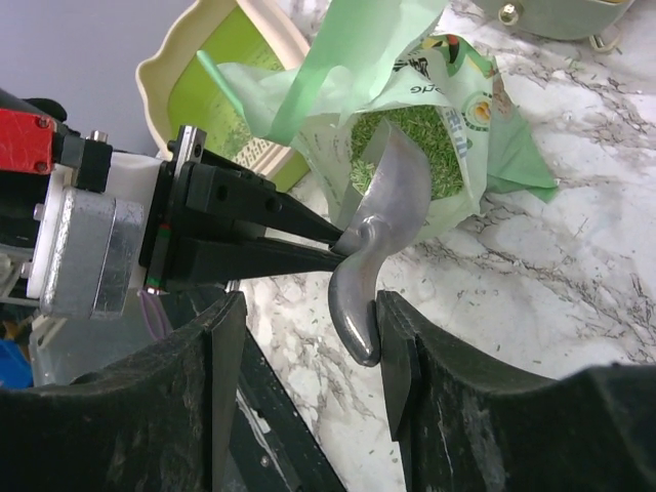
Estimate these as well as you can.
Operator: Is the camera more than 7 inches away from the spot at pixel (436, 314)? True or false?
Robot: True
Operator: How far does the spot at pixel (515, 325) sit from the spot at pixel (567, 69) (inches)?
Robot: My estimate is 10.9 inches.
Operator: Is the camera closer to the spot at pixel (325, 25) than to the spot at pixel (515, 325)? True or false?
Robot: True
Operator: Straight-line distance, the spot at pixel (211, 227) to the spot at pixel (256, 434) (inches)?
Robot: The distance is about 17.0 inches.
Operator: Where along the depth axis is the spot at pixel (567, 69), counting from the camera (inches)?
Robot: It's about 16.7 inches away.
